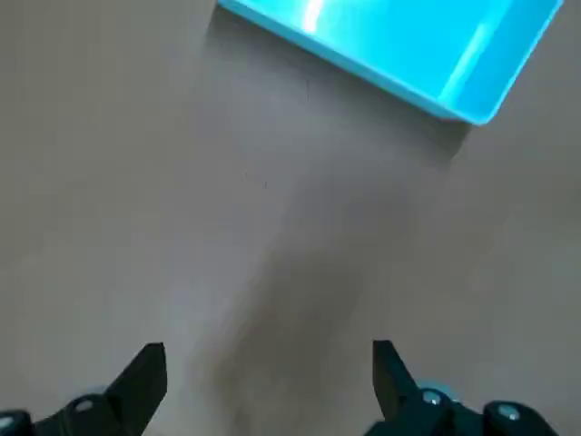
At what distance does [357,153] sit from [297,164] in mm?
76

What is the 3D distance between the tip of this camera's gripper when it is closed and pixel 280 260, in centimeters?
32.2

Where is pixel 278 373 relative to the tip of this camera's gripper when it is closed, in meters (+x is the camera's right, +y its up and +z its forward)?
(-0.011, -0.174, 0.364)

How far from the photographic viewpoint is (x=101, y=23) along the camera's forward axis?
16.71 inches

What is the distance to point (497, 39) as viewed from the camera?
15.00 inches

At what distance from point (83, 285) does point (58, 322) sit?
0.08m

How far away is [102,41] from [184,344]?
16.64 inches

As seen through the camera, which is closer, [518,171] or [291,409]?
[518,171]

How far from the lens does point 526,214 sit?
1.440 feet

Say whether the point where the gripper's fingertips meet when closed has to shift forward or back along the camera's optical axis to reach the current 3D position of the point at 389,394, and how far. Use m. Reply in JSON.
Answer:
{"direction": "back", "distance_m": 0.045}

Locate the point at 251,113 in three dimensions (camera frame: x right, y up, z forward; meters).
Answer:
(-0.049, 0.131, 0.436)

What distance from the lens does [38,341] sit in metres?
0.54

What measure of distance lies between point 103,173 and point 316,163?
11.18 inches

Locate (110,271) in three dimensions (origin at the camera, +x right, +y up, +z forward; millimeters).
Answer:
(-260, -74, 502)

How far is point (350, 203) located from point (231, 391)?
34.0 centimetres

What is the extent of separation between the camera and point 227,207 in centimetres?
46.6

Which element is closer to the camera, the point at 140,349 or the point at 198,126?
the point at 198,126

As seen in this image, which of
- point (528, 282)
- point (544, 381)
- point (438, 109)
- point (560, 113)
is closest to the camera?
point (438, 109)

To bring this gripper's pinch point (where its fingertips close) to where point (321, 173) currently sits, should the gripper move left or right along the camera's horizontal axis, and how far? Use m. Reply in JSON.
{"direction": "right", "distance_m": 0.047}

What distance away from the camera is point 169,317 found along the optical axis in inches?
20.15

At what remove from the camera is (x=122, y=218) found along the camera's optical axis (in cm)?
48.1

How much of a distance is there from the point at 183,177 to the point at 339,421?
1.404 ft

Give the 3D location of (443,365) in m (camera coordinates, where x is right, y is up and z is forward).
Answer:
(0.216, -0.208, 0.497)

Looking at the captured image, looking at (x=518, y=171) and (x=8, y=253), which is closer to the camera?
(x=518, y=171)

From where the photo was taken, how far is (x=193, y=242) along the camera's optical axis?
0.48m

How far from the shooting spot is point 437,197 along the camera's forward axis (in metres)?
0.44

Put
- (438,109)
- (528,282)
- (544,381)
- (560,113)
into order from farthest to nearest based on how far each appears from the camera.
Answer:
(544,381) > (528,282) > (560,113) > (438,109)
